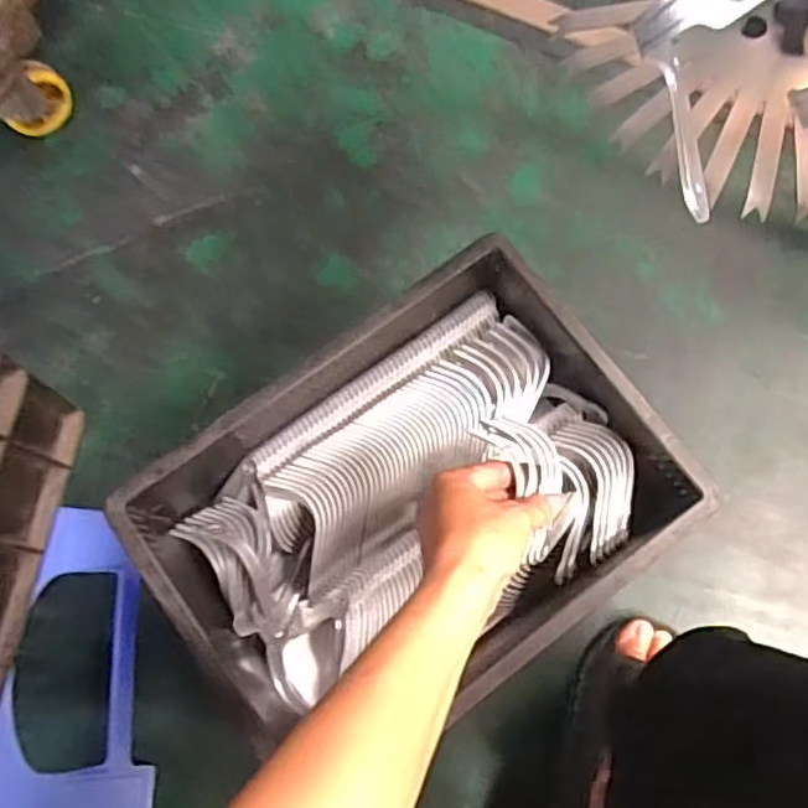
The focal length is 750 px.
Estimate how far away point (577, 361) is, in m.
0.489
